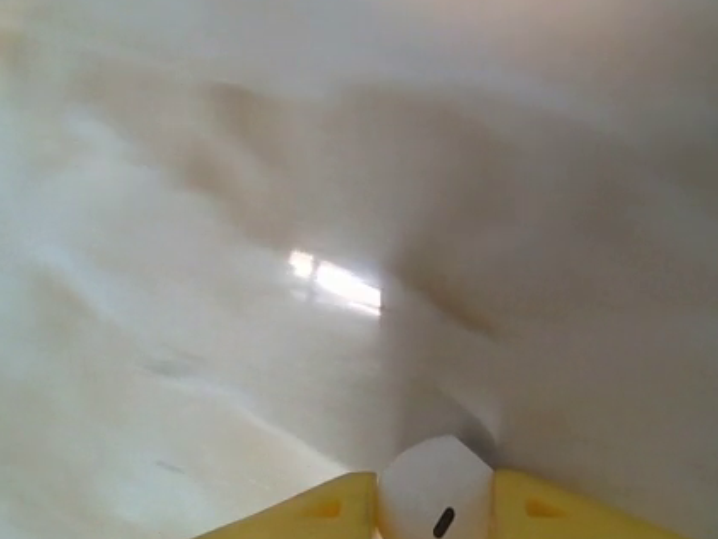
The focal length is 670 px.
Is pixel x=399, y=370 nearer than 20cm to the camera or not? Write 1 for yes and 0 for no.
1
Is pixel x=183, y=227 less than 4cm from the camera? Write 1 for yes and 0 for no.
0
Distance of pixel x=502, y=125 from the lens?
About 7.2cm
How far from the camera would you say pixel x=657, y=50 is?
About 6.3cm
Measure how far pixel x=89, y=449 and pixel x=237, y=137 are from each other.
About 6.9cm
Which sits in front relative to the camera, pixel x=382, y=115 or pixel x=89, y=449?
Pixel x=382, y=115
Please give distance of pixel x=502, y=125 from pixel x=657, y=50.
About 1.8cm
How far apart, point to point, are pixel x=183, y=227 and pixel x=382, y=115?
About 3.5cm
